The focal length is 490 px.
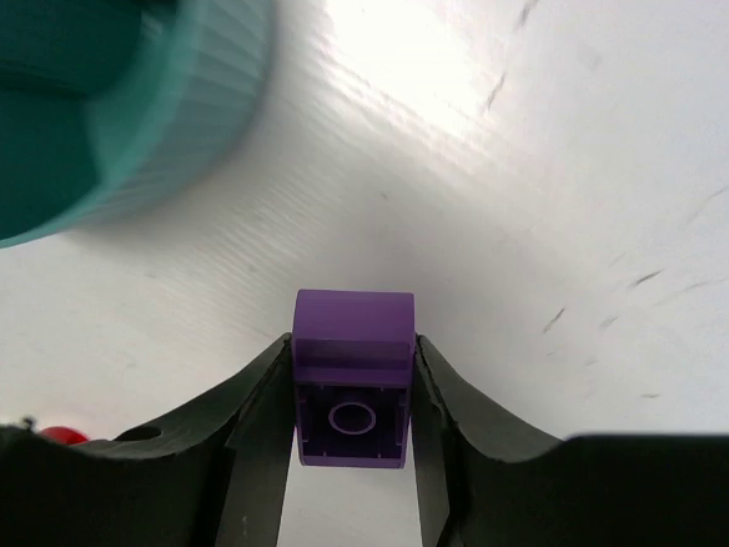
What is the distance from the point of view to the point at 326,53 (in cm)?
19.7

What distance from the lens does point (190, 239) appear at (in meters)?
0.220

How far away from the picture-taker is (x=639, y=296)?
8.54 inches

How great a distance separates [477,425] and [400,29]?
0.543ft

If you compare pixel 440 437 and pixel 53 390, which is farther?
pixel 53 390

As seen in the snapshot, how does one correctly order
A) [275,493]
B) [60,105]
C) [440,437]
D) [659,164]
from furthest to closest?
[659,164] → [60,105] → [275,493] → [440,437]

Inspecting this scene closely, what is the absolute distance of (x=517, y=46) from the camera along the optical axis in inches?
7.58

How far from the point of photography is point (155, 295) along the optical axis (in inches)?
8.98

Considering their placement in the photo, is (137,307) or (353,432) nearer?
(353,432)

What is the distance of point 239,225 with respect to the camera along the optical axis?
21.7 centimetres

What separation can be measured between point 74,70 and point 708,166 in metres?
0.244

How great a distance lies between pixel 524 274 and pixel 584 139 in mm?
61

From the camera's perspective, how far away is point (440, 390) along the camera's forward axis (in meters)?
0.098

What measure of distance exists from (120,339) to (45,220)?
9.7 cm

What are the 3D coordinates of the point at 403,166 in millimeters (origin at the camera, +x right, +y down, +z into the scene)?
(17, -45, 207)

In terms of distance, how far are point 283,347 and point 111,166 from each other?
115mm

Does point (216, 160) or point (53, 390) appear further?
point (53, 390)

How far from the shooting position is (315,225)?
215 mm

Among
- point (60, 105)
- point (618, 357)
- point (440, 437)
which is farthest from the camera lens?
point (618, 357)

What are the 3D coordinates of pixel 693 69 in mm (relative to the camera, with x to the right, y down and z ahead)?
(130, -81, 191)

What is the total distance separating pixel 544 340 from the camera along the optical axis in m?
0.225

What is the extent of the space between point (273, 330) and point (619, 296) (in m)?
0.159

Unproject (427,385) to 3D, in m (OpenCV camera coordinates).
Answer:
(0.013, 0.023, 0.102)
